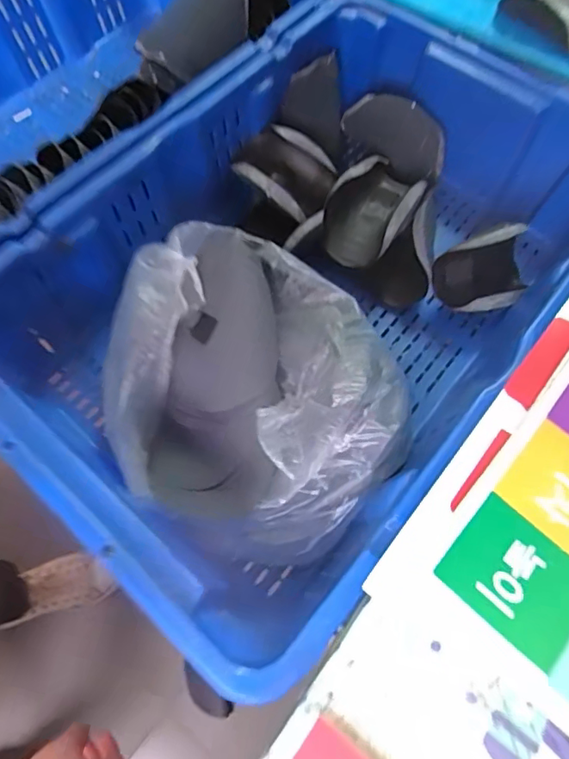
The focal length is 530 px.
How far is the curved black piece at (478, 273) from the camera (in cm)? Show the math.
Endpoints: (432, 285), (526, 285)
True size ~ 10.9 cm
Size in the image = 526 - 432 = 94 px
Depth = focal length * true size / size in the image = 530 * 10.9 / 94 = 61.5 cm
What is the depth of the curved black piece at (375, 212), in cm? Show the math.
Endpoints: (393, 172), (334, 262)
True size ~ 13.0 cm
Size in the image = sqrt((393 - 334)**2 + (262 - 172)**2) = 108 px
Depth = focal length * true size / size in the image = 530 * 13.0 / 108 = 63.8 cm
